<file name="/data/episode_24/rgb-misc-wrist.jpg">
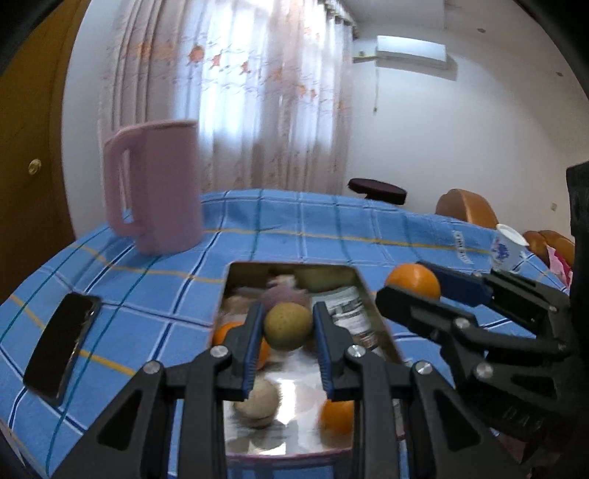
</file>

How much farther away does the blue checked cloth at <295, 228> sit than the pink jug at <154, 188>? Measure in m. 0.142 m
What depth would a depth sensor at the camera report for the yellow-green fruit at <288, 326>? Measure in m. 0.105 m
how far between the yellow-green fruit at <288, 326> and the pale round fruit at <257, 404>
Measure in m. 0.069 m
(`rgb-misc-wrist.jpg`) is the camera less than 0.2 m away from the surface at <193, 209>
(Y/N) N
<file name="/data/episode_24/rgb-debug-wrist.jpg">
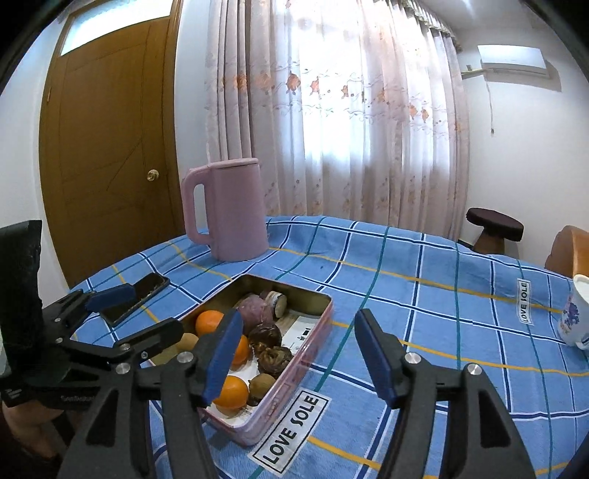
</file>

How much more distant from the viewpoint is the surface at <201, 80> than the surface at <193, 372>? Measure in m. 0.681 m
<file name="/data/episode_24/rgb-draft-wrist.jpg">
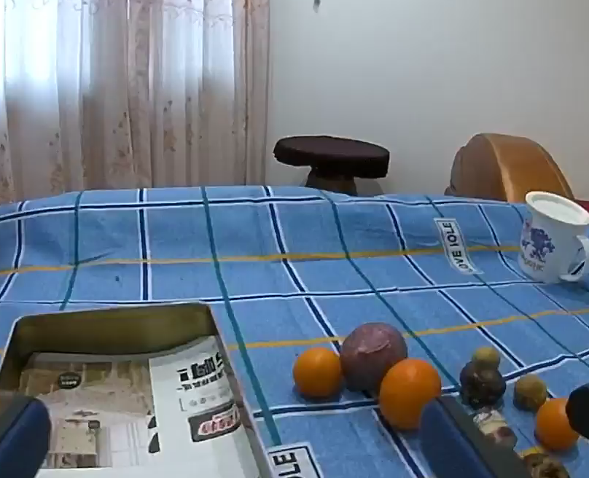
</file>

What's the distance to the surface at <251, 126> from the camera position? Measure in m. 2.501 m
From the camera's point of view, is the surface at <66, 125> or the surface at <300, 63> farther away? The surface at <300, 63>
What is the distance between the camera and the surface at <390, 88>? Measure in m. 2.523 m
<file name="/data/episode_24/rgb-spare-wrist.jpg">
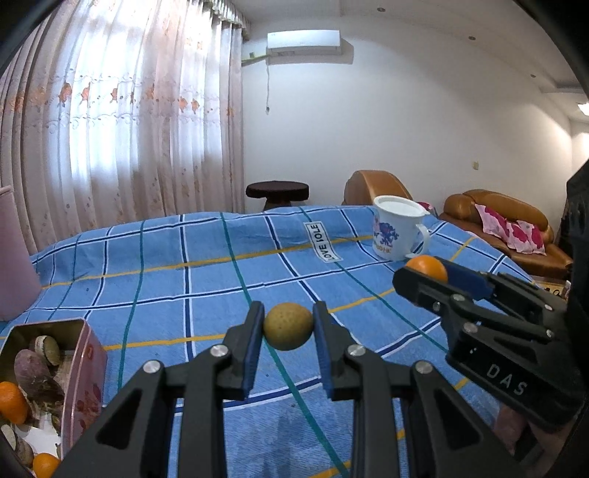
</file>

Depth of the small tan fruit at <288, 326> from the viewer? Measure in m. 0.105 m
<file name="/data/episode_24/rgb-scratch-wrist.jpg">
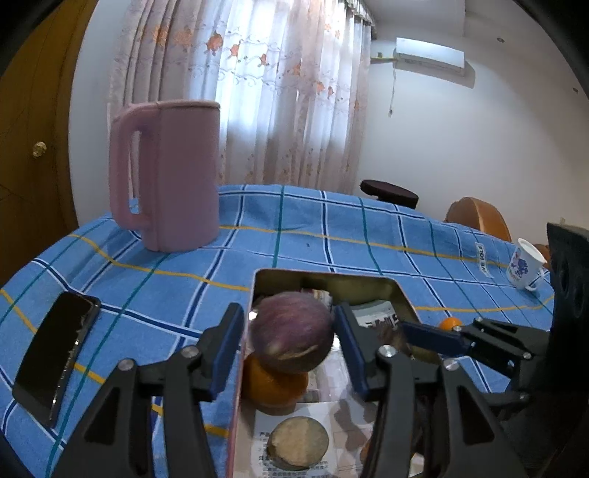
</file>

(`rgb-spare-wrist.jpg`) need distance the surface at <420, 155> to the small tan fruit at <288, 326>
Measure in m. 2.692 m
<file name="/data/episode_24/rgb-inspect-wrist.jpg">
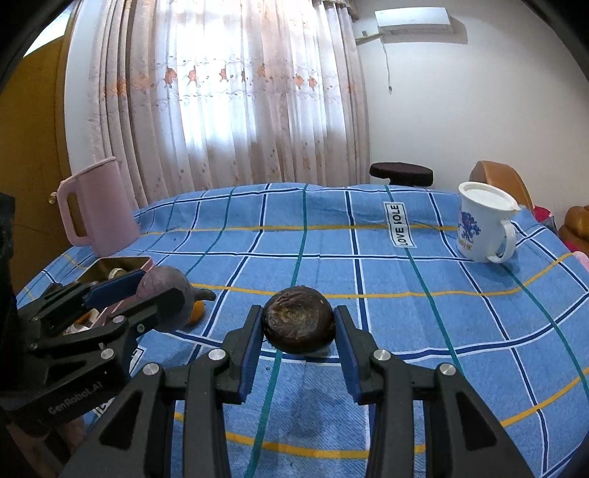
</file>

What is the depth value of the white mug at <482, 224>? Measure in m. 0.223 m
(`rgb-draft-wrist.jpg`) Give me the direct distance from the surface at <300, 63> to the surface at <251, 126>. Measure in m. 0.530 m
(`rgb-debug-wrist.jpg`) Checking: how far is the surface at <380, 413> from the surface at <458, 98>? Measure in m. 2.580 m
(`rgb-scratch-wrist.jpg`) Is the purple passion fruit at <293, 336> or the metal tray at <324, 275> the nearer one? The purple passion fruit
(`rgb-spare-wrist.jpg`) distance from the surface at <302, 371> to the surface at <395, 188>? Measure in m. 1.340 m
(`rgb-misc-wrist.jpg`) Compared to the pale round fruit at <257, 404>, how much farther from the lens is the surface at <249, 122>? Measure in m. 1.045 m
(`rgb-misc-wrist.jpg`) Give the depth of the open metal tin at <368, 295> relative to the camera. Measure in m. 0.219 m
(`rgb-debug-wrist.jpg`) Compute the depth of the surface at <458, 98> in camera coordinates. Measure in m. 1.396 m
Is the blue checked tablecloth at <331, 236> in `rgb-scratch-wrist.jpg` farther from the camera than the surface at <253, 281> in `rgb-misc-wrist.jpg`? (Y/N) Y
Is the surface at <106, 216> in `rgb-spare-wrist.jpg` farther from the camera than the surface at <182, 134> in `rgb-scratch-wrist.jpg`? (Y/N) Y
